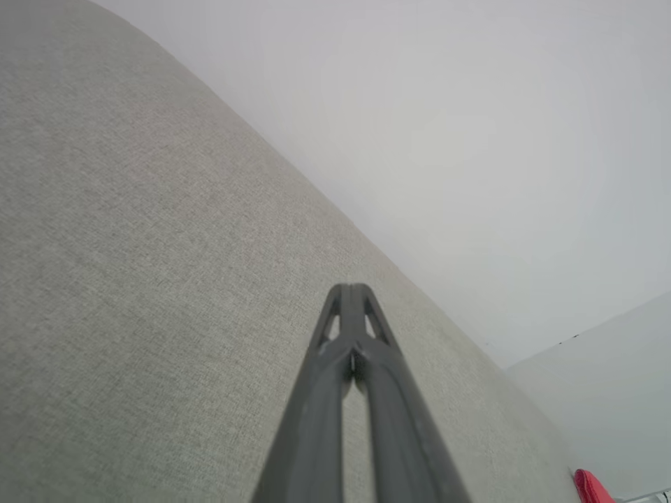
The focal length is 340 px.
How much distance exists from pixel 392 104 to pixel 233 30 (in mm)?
262

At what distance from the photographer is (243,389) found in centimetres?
20.0

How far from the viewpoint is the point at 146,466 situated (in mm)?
153

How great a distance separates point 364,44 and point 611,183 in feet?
1.520

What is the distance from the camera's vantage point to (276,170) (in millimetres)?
394

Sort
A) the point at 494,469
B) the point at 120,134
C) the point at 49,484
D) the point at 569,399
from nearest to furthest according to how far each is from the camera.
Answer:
the point at 49,484
the point at 120,134
the point at 494,469
the point at 569,399

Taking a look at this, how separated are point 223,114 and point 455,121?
0.354 metres

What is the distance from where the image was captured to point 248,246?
0.891 ft

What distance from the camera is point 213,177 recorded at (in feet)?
0.963

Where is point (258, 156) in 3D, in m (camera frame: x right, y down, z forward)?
(-0.086, -0.107, 0.384)

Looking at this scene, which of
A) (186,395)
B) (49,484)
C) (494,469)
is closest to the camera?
(49,484)

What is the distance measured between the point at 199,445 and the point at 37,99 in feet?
0.783

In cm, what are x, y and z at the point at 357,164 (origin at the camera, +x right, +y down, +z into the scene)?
(3.8, -15.4, 59.4)

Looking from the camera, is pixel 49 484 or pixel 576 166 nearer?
pixel 49 484

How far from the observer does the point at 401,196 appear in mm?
616

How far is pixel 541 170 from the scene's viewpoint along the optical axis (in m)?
0.557

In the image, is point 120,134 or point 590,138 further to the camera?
point 590,138

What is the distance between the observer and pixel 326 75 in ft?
1.714

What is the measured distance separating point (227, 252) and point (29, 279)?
112mm

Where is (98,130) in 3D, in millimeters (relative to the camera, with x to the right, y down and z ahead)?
(-165, -84, 239)

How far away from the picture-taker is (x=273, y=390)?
8.36 inches

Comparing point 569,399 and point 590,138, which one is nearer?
point 590,138

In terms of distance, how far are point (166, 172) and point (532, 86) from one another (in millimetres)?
512
